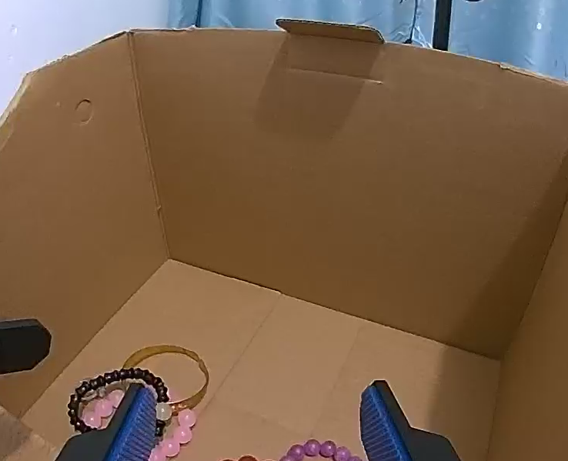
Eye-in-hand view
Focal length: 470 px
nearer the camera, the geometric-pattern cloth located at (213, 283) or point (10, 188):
no geometric-pattern cloth in view
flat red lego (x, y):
no flat red lego in this image
depth of the open cardboard box located at (344, 195):
313 millimeters
point (94, 225) camera depth:
326 millimeters
